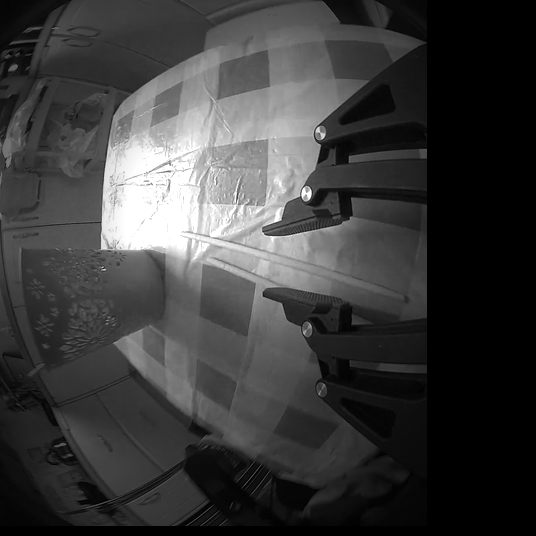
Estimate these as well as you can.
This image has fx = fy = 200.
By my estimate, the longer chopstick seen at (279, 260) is 14.4 centimeters from the camera.
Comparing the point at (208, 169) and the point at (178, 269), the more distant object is the point at (178, 269).
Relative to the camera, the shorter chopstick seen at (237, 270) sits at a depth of 16.8 centimeters.
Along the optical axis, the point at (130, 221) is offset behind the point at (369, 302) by 16.0 centimeters.
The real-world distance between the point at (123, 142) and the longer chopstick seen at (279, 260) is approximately 30.6 centimeters.
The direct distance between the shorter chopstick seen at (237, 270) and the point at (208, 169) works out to 9.5 centimeters.
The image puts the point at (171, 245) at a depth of 21.6 centimeters.
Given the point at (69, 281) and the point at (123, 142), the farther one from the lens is the point at (123, 142).
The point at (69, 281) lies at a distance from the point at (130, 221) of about 14.3 centimeters.
